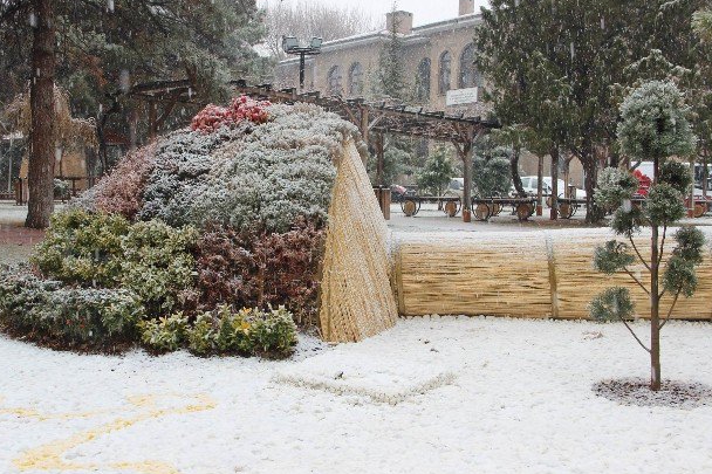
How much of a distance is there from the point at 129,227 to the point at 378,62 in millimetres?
41842

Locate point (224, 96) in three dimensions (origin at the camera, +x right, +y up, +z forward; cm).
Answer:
(-296, 316, 1708)

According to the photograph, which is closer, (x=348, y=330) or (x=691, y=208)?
(x=348, y=330)

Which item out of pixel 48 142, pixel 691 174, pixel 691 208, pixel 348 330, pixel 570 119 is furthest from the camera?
pixel 691 208

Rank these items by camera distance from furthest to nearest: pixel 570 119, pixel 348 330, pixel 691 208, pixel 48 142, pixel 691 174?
pixel 691 208 → pixel 570 119 → pixel 48 142 → pixel 348 330 → pixel 691 174

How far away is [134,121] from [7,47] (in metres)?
4.99

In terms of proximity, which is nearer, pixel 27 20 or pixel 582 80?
pixel 27 20

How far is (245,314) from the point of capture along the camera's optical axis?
5473 millimetres

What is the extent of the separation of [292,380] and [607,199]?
7.31 ft

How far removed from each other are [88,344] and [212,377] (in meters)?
1.24

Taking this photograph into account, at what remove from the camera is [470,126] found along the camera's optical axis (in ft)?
74.3

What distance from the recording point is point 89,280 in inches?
237

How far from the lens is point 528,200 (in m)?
21.8

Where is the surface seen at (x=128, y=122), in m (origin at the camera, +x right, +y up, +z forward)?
(-7.74, 3.90, 25.80)

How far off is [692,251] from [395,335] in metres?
2.42

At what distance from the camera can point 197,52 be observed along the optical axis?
1709 cm

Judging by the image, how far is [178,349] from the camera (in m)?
5.44

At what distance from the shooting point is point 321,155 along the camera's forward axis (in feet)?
21.4

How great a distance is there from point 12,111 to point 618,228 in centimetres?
2164

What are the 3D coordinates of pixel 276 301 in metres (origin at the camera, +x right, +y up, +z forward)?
(-0.61, -0.50, 5.88)

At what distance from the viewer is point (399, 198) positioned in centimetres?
2910

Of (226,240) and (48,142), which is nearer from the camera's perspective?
(226,240)

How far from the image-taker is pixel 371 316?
245 inches
